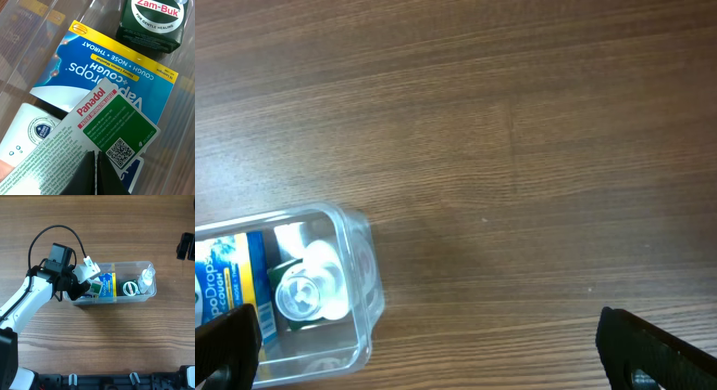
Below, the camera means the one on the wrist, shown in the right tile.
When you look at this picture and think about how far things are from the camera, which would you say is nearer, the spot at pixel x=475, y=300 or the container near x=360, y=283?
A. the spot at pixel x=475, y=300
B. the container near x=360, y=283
B
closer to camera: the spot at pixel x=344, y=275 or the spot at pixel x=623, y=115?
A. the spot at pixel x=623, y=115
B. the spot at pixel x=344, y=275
B
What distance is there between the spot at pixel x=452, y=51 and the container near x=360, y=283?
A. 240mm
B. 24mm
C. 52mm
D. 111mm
A
